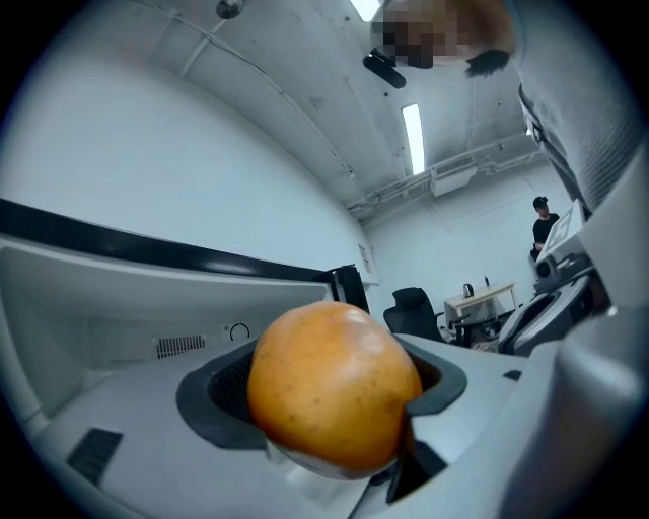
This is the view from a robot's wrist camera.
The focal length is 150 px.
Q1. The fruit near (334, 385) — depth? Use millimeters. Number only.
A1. 56

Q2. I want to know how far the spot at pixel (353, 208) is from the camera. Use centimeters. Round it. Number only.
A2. 293

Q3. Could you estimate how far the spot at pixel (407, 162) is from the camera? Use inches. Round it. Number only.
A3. 88

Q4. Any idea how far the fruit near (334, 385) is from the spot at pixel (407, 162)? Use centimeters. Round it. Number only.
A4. 312

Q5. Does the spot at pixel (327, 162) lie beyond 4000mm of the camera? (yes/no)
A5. no

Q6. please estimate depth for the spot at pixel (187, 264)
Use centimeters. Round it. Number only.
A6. 10

